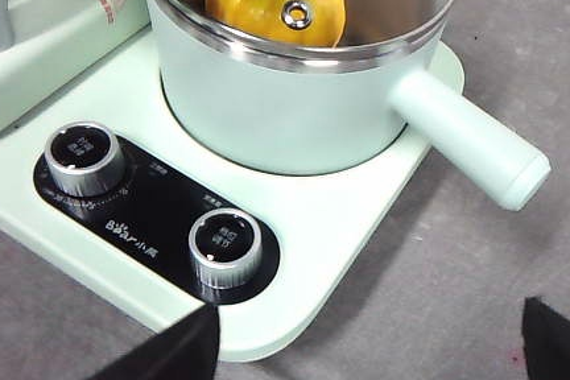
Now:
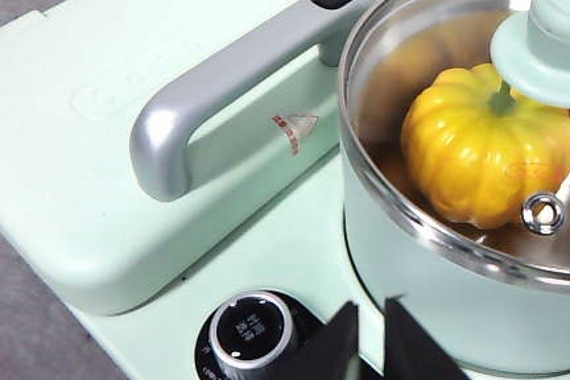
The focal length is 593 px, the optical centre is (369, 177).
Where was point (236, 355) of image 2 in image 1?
[70, 167]
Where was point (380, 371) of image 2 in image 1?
[197, 180]
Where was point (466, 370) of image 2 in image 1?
[266, 174]
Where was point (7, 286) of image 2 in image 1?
out of view
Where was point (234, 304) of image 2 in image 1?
[64, 131]
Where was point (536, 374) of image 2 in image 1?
[319, 172]
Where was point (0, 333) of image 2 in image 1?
out of view
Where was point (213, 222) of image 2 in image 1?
[39, 75]
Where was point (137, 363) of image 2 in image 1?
out of view
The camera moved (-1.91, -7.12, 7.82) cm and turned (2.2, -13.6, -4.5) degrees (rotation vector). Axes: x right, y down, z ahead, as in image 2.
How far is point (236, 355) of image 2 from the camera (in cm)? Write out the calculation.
Match in image 1: (70, 167)
Lens distortion: small
Corrected for the turn = (70, 167) rotated by (-2.2, 13.6, 4.5) degrees = (231, 174)
Shift in y = 174 - 355 = -181 px
Pixels from centre = 174 - 177 = -3 px
Depth = (focal length * move down - pixels from centre * move ahead) / shift = (593 * (-7.12) - (-3) * 7.82) / (-181) = (-4222.16 - (-23.46)) / (-181) = -4198.7 / (-181) = 23.2 cm
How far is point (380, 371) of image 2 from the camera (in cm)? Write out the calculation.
Match in image 1: (197, 180)
Lens distortion: small
Corrected for the turn = (197, 180) rotated by (-2.2, 13.6, 4.5) degrees = (342, 195)
Shift in y = 195 - 371 = -176 px
Pixels from centre = 195 - 177 = 18 px
Depth = (focal length * move down - pixels from centre * move ahead) / shift = (593 * (-7.12) - 18 * 7.82) / (-176) = (-4222.16 - 140.76) / (-176) = -4362.92 / (-176) = 24.8 cm
